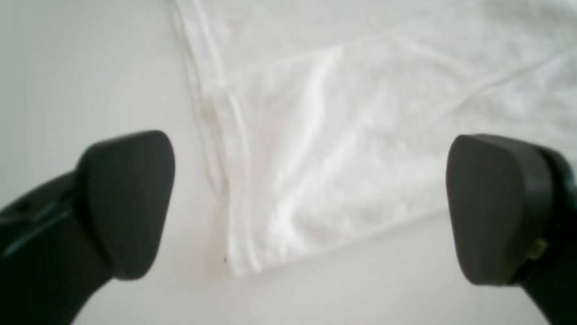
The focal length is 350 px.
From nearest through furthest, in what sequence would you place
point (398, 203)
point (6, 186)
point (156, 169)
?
point (156, 169) → point (398, 203) → point (6, 186)

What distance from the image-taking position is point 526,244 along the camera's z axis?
0.210 ft

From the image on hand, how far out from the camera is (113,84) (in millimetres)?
317

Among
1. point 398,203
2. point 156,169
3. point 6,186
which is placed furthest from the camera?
point 6,186

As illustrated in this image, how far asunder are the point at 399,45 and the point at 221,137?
14.1 cm

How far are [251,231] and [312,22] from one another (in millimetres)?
159

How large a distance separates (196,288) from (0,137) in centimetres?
25.6

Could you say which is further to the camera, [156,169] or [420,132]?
[420,132]

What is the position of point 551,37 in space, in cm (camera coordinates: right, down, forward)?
(16.1, -7.7, 20.3)

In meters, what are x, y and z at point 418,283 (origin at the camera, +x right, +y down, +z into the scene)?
(0.075, 0.070, 0.191)

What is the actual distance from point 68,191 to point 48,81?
33.6 cm

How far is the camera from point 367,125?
0.741 feet

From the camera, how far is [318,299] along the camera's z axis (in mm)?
208

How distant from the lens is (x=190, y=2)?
312 mm

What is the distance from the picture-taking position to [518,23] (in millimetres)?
211

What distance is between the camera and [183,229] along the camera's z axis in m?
0.252

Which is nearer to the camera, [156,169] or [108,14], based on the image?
[156,169]

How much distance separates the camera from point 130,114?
29.9 centimetres

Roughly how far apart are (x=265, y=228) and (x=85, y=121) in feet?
0.643

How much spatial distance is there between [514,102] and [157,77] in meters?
0.265

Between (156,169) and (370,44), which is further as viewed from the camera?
(370,44)

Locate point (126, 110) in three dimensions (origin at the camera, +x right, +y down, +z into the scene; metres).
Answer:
(-0.133, -0.042, 0.302)

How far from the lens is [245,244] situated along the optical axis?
0.233 metres
